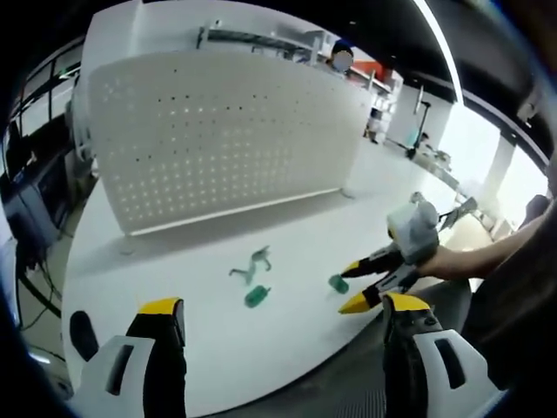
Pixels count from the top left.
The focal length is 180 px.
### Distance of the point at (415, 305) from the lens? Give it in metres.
0.076 m.

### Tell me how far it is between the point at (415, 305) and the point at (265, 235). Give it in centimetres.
35.7 cm.

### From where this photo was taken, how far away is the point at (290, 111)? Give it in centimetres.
36.3 cm.

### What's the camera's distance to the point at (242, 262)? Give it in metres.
0.347 m.

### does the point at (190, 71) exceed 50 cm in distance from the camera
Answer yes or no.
No.

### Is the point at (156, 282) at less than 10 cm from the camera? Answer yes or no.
No.

